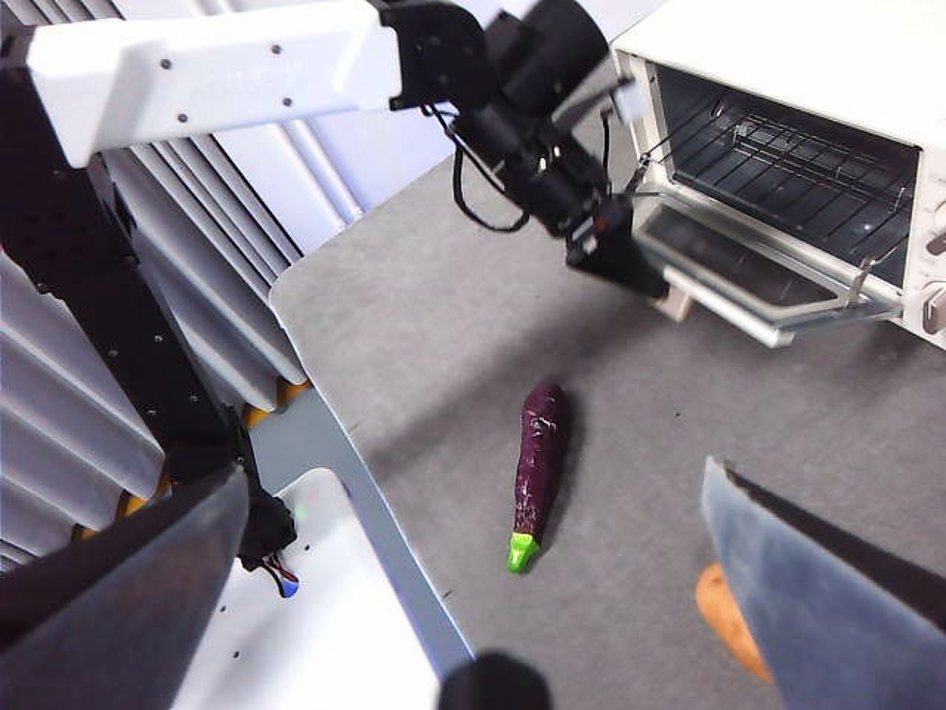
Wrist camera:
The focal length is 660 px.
Prompt: Side of the eggplant with respect to the end effector: left or right?
A: right B: left
Response: A: right

Prompt: Going 20 in along the direction the fingers point: short of the eggplant still?
A: No B: Yes
Response: A: No

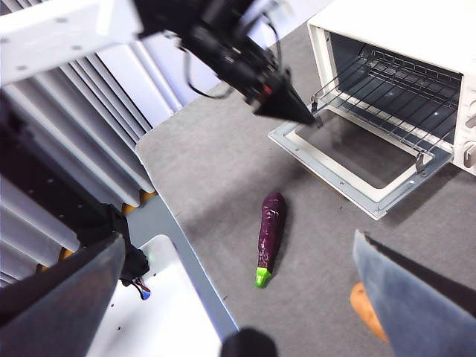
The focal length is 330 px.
Prompt: Side of the eggplant with respect to the end effector: left or right?
A: left B: right
Response: B: right

Prompt: Going 19 in along the direction the fingers point: short of the eggplant still?
A: Yes B: No
Response: B: No

